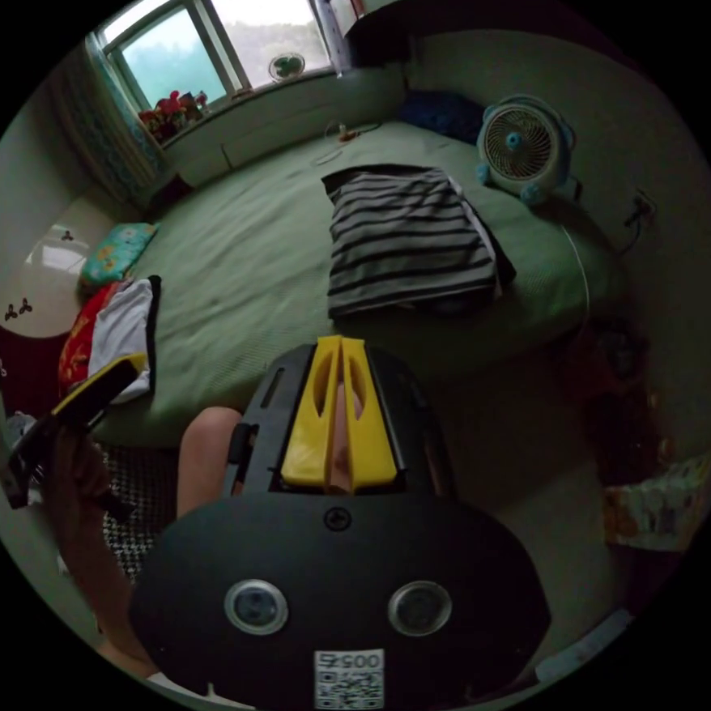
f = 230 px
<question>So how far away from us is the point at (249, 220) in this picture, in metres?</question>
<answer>roughly 0.721 metres</answer>
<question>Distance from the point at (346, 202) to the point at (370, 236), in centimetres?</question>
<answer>roughly 12.9 centimetres</answer>
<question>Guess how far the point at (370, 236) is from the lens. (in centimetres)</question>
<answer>roughly 39.0 centimetres</answer>
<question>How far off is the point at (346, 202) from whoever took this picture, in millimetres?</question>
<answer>roughly 431 millimetres</answer>
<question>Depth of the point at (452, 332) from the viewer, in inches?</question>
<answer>roughly 16.2 inches</answer>
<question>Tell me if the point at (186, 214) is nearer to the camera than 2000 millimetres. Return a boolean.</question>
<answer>true</answer>
